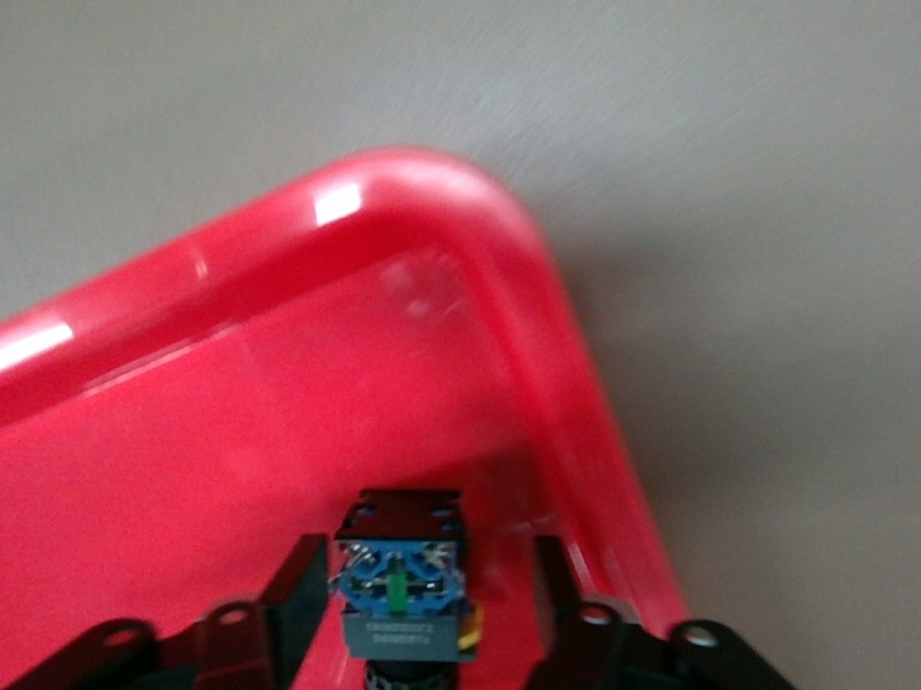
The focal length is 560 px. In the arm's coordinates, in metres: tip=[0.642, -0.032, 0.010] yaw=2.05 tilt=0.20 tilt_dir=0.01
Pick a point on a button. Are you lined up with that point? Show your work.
Button: at (400, 575)
Spot straight below the gripper: (430, 561)
Error right in the picture ~ -0.006 m
Error up in the picture ~ 0.006 m (as if seen from straight overhead; perspective puts the point's pixel below the landing spot)
Picture right, in the arm's axes = (cos(yaw), sin(yaw)) = (cos(2.05), sin(2.05)) = (-0.461, 0.887)
Picture up, in the arm's axes = (-sin(yaw), cos(yaw)) = (-0.887, -0.461)
Move = error right * picture right + error up * picture up = -0.006 * (-0.461, 0.887) + 0.006 * (-0.887, -0.461) = (-0.003, -0.008) m
Goal = tip + move = (0.642, -0.032) + (-0.003, -0.008) = (0.639, -0.040) m
Length of the move = sqrt((-0.003)**2 + (-0.008)**2) = 0.009 m
Lined up (within 0.02 m)? 0.009 < 0.02, so yes
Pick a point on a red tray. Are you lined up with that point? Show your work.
Red tray: at (216, 433)
Spot straight below the gripper: (430, 561)
Error right in the picture ~ -0.070 m
Error up in the picture ~ 0.033 m
Picture right, in the arm's axes = (cos(yaw), sin(yaw)) = (cos(2.05), sin(2.05)) = (-0.461, 0.887)
Picture up, in the arm's axes = (-sin(yaw), cos(yaw)) = (-0.887, -0.461)
Move = error right * picture right + error up * picture up = -0.070 * (-0.461, 0.887) + 0.033 * (-0.887, -0.461) = (0.003, -0.077) m
Goal = tip + move = (0.642, -0.032) + (0.003, -0.077) = (0.645, -0.109) m
Length of the move = sqrt(0.003**2 + (-0.077)**2) = 0.077 m
Lined up (within 0.02 m)? 0.077 >= 0.02, so no
